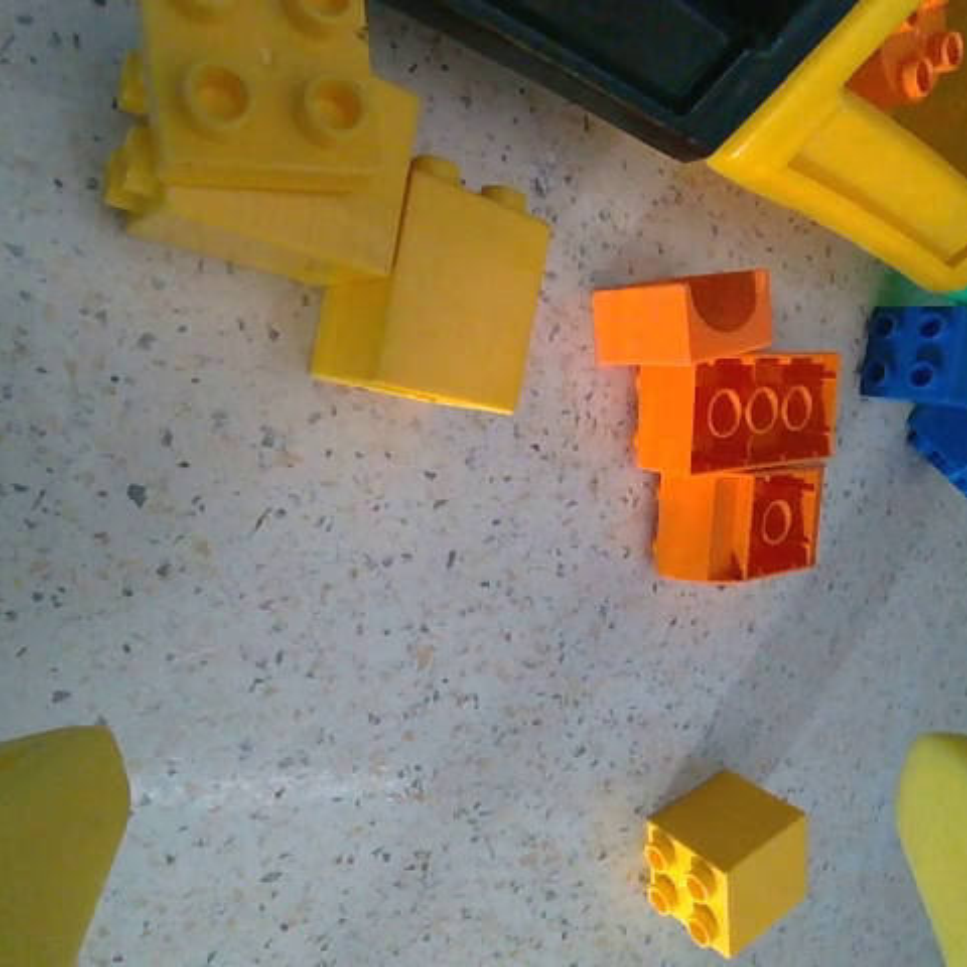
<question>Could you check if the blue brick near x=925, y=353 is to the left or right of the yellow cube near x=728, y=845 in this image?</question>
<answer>right</answer>
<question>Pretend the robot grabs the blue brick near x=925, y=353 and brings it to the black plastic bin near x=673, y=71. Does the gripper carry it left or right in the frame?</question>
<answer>left</answer>
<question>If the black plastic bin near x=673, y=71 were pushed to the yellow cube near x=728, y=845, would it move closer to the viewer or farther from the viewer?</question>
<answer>farther</answer>
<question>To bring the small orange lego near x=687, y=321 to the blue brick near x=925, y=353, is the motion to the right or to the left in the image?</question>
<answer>right</answer>
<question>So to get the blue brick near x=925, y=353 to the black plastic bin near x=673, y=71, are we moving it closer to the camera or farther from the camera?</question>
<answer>closer</answer>
